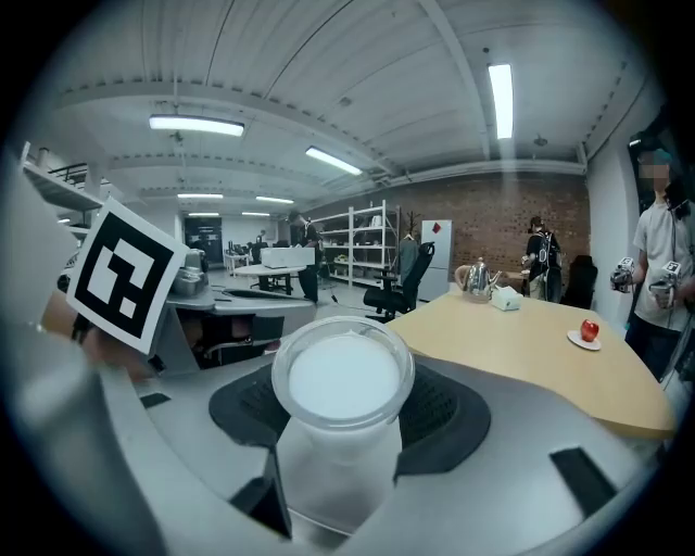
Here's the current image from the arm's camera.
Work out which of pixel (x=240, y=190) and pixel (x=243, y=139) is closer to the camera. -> pixel (x=243, y=139)
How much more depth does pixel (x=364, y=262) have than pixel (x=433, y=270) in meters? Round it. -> 1.4
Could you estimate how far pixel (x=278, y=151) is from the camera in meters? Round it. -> 2.6
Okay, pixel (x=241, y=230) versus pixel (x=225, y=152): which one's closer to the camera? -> pixel (x=225, y=152)
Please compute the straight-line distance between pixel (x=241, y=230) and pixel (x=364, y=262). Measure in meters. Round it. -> 4.8
